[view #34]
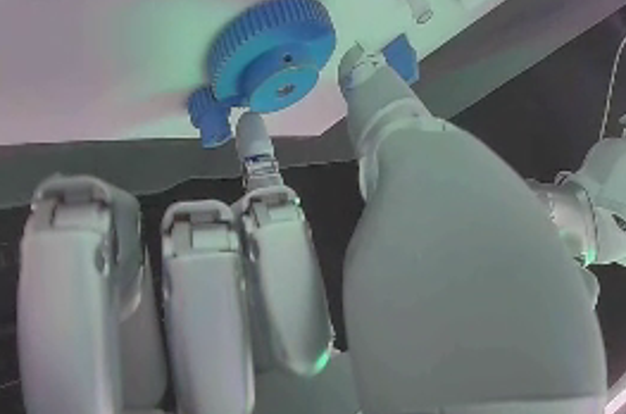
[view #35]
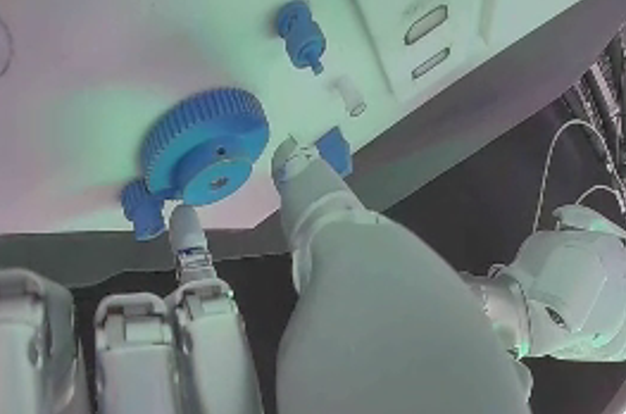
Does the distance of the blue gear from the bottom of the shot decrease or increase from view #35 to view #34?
Increase

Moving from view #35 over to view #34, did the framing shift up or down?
Down

